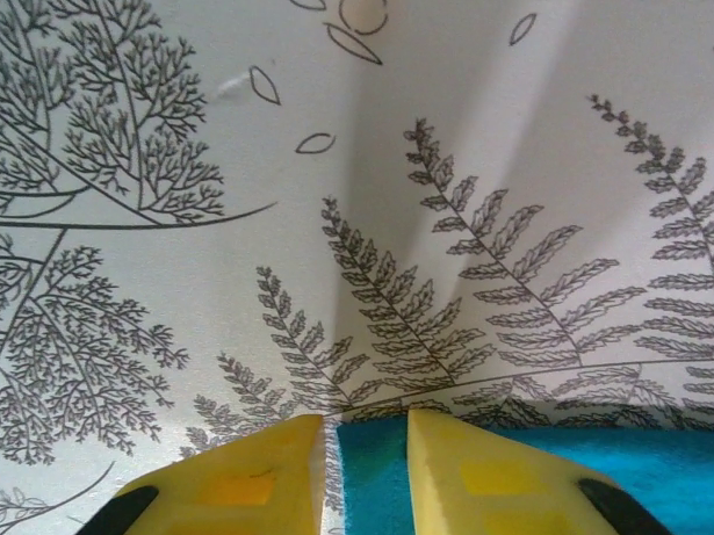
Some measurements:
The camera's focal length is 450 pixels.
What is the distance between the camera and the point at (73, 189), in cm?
8.1 cm from the camera.

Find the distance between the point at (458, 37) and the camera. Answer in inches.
Depth: 2.8 in.

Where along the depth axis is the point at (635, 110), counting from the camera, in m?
Roughly 0.072 m.

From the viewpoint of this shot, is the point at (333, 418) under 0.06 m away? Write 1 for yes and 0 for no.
0

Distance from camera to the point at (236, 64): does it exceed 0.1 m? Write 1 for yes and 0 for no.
0

